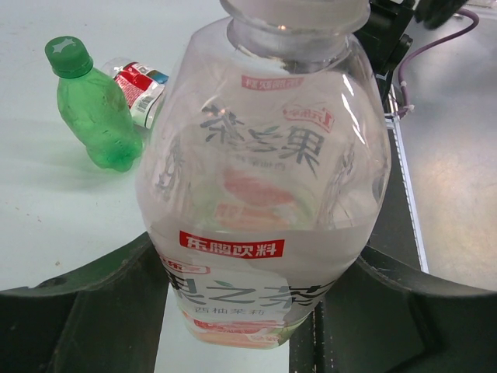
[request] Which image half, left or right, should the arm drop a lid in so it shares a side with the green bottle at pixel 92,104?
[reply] left
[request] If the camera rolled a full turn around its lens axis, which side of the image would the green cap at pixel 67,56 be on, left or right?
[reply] left
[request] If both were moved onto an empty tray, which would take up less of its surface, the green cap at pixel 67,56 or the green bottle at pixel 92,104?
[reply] the green cap
